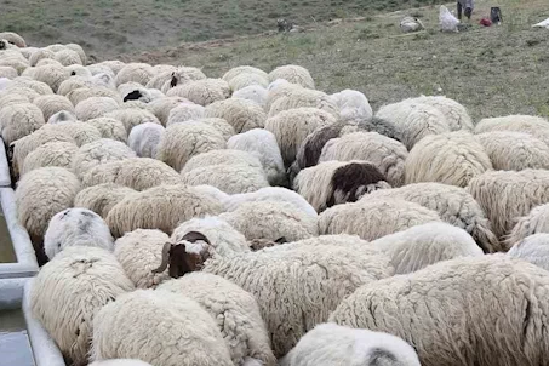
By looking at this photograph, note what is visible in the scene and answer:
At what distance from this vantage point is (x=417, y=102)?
9.15 meters

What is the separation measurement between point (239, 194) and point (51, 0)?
68.5ft

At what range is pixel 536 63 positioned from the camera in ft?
42.7

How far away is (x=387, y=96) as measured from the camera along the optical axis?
12141 millimetres

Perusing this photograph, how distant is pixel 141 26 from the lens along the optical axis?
24.1 m

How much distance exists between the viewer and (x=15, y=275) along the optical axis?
6.57 m

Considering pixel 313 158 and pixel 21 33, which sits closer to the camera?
pixel 313 158

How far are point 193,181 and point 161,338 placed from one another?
328 cm

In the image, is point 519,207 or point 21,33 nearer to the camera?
point 519,207

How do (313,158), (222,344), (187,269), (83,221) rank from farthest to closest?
(313,158) > (83,221) > (187,269) > (222,344)

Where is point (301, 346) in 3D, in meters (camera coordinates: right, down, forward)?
(0.14, 0.84, 4.73)

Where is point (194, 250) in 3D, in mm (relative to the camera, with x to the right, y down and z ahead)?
(-503, 423, 5774)

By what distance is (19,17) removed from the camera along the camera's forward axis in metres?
24.5

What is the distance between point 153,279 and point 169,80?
7.25 m

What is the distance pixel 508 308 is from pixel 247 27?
2056 cm

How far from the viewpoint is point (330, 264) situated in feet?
17.7

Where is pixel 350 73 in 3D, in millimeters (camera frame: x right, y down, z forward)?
(1194, -1714, 14253)

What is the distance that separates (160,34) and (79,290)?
61.5ft

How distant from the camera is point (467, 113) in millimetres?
9648

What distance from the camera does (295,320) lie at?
5.32 metres

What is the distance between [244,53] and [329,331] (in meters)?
14.3

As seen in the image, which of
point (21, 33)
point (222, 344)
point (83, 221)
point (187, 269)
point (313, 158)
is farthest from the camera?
point (21, 33)

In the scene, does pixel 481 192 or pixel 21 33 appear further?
pixel 21 33
